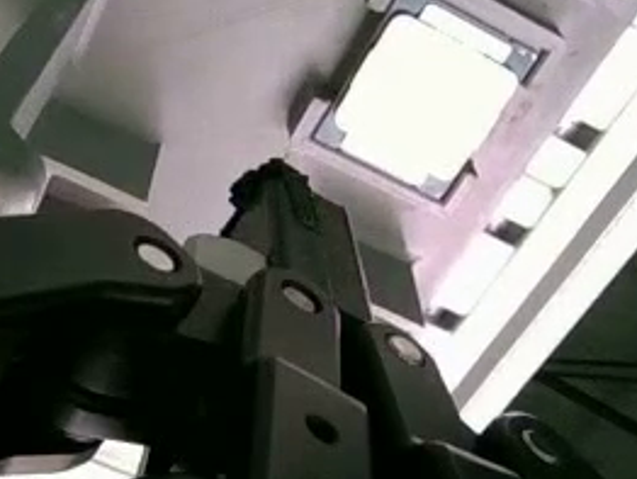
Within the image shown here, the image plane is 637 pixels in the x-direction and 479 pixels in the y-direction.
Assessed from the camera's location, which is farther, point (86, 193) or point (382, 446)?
point (86, 193)

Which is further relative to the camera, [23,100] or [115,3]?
[115,3]

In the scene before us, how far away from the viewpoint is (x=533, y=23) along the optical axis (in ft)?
0.930

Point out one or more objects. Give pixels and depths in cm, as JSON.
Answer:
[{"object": "cpu", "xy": [419, 105], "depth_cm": 29.0}]

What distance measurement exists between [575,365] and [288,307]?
1.232 metres

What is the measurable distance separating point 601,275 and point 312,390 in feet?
0.865

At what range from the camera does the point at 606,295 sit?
135.7 centimetres

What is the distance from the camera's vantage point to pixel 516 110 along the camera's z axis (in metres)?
0.308

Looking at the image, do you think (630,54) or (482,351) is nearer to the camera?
(630,54)

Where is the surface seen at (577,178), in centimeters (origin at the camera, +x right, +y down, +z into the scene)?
(8.5, -2.0, 32.9)

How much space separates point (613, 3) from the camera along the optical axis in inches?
10.58

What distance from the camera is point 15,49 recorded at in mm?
203

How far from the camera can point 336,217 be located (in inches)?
6.54

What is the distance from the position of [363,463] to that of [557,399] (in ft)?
4.501

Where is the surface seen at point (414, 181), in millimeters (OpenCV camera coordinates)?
(29, -18, 302)

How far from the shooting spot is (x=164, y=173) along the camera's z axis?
1.025ft

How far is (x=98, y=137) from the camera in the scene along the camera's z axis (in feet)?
0.964

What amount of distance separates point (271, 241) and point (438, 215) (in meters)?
0.169
